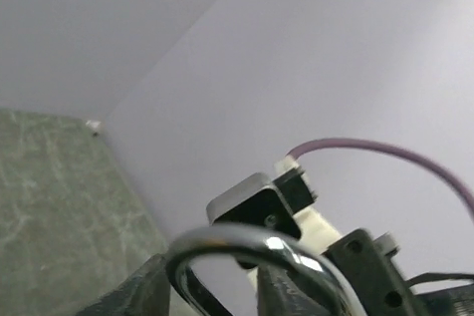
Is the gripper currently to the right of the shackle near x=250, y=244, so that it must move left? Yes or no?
No

